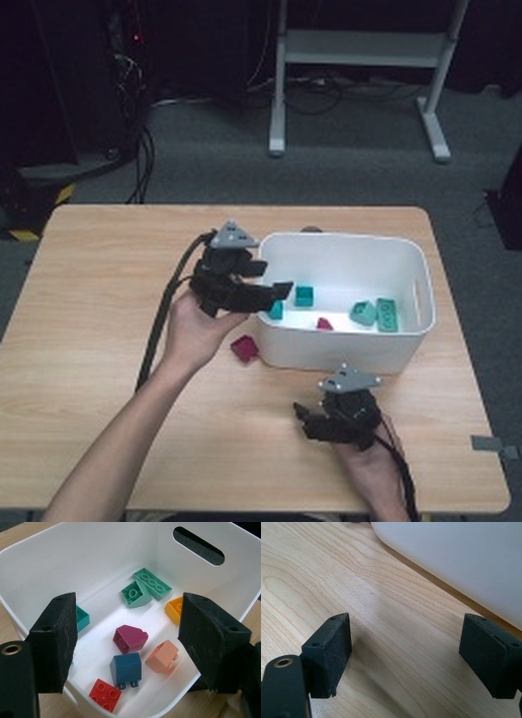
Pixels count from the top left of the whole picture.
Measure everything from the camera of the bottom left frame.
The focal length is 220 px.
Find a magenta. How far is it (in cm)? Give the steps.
Pixel: (129, 638)
Edges: (115, 636), (145, 643)
Span in the image = √((145 - 115)² + (643 - 636)²) = 31 px
Physical span ≈ 4.1 cm
Depth = focal length · physical span / span in the image = 220 · 4.1 / 31 = 29.1 cm
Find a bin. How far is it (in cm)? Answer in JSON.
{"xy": [44, 547], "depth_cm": 22.2}
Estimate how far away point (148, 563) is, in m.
0.383
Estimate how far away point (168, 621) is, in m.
0.337
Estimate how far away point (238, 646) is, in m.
0.069
